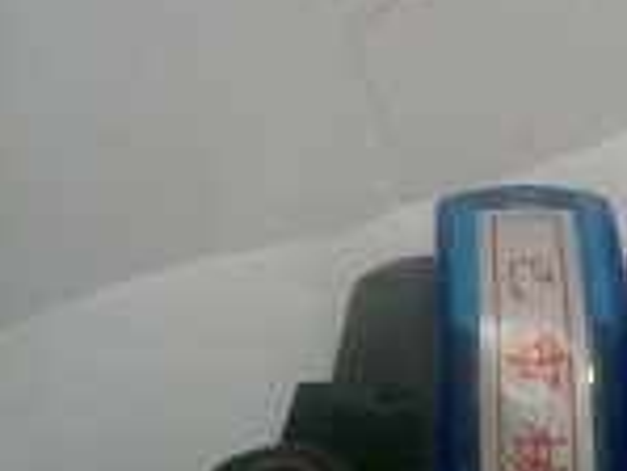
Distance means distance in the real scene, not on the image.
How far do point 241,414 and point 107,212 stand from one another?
5.1cm

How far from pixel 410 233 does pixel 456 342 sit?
0.078 meters

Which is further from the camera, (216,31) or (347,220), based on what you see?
(216,31)

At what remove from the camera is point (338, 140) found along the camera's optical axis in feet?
0.591

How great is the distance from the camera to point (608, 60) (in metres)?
0.178

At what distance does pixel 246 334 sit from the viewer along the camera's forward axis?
0.535ft

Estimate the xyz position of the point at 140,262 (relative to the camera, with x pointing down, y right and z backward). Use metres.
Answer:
(0.005, -0.031, -0.175)

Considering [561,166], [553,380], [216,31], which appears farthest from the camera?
[216,31]

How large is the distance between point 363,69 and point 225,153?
0.033m

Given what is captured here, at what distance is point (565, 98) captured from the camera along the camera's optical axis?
0.175m

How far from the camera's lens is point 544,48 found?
0.182 metres

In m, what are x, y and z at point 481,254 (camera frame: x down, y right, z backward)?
(0.002, 0.018, -0.095)

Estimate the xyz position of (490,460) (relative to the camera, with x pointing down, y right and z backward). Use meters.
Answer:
(0.021, 0.017, -0.084)

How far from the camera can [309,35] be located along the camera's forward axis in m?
0.194

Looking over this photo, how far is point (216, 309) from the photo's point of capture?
16.6 centimetres

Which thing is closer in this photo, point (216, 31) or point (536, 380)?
point (536, 380)

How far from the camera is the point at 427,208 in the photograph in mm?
169

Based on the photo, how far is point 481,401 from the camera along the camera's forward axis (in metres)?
0.087

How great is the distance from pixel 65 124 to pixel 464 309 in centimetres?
12.4

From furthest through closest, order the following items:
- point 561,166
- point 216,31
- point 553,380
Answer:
point 216,31 → point 561,166 → point 553,380

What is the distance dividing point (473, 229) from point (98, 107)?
4.61 inches

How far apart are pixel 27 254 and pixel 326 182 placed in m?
0.058

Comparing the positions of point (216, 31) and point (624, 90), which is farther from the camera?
point (216, 31)
